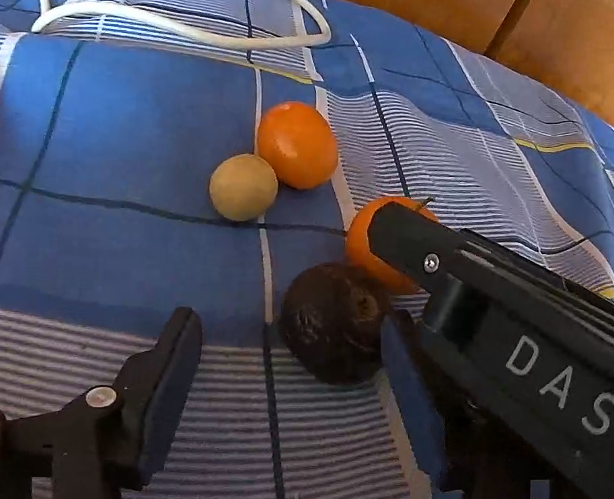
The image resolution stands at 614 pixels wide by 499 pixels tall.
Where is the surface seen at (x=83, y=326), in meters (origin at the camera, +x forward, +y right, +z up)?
(0.112, -0.068, -0.025)

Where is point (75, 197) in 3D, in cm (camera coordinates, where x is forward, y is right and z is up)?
(13.5, -8.6, 1.8)

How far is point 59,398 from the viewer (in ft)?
0.318

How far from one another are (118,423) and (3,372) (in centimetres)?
5.4

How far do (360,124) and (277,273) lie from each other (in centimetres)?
11.3

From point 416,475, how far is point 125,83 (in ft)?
0.655

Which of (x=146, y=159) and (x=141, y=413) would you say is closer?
(x=141, y=413)

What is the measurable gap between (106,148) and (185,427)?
0.112 meters

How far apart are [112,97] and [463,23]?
0.388 meters

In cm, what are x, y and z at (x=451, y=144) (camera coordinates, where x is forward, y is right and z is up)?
(24.7, 9.3, 6.5)

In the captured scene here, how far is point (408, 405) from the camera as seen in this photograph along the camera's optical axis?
9.0cm

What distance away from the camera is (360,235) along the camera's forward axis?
0.153 m

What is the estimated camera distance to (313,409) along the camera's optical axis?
125mm

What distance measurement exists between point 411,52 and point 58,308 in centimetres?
31.2

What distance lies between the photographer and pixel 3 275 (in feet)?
0.356

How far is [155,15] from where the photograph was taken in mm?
168

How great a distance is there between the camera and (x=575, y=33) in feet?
1.311

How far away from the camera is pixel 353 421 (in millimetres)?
126

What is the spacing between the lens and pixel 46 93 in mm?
148

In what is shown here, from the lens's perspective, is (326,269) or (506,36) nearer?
(326,269)

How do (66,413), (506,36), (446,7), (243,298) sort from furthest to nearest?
(506,36) > (446,7) > (243,298) > (66,413)

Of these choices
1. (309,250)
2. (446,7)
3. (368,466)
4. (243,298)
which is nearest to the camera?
(368,466)

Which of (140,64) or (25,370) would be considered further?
(140,64)
